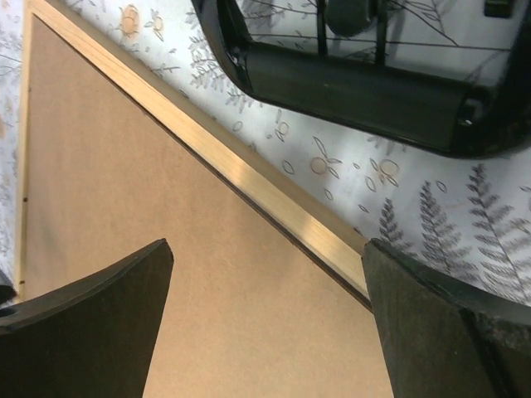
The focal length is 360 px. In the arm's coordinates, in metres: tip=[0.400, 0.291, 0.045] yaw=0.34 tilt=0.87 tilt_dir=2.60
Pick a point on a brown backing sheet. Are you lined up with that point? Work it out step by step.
Brown backing sheet: at (268, 333)
Where the gripper would land, going straight down: (298, 231)
Offset right in the picture ≈ -0.017 m
Offset up in the picture ≈ -0.061 m
Picture right, in the arm's axes = (cos(yaw), sin(yaw)) = (cos(0.34), sin(0.34)) = (0.943, 0.333)
Picture up, in the arm's axes = (-sin(yaw), cos(yaw)) = (-0.333, 0.943)
Move = offset right × picture right + offset up × picture up = -0.017 × (0.943, 0.333) + (-0.061) × (-0.333, 0.943) = (0.004, -0.063) m
Goal = tip + move = (0.400, 0.291) + (0.004, -0.063) = (0.404, 0.228) m
Length of the move = √(0.004² + (-0.063)²) = 0.063 m
Lined up (within 0.02 m)? 0.063 ≥ 0.02, so no
